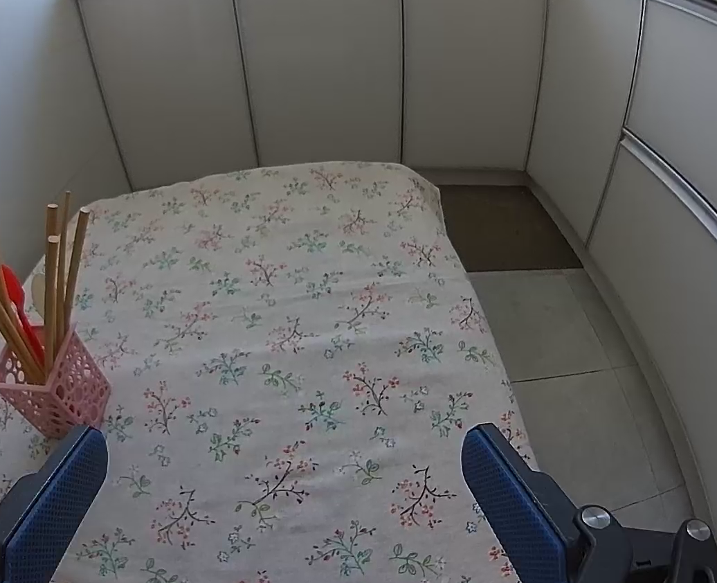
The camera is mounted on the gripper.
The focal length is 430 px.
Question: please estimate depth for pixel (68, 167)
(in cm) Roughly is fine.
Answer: Pixel (68, 167) sits about 78 cm away.

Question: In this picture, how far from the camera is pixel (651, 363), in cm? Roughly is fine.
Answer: It's roughly 74 cm from the lens.

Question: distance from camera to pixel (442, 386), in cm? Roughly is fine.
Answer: The camera is 40 cm from pixel (442, 386).

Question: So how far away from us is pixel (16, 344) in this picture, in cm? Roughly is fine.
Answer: Looks like 29 cm.

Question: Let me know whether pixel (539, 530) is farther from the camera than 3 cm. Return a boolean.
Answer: true

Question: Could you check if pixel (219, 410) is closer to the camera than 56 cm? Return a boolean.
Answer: true

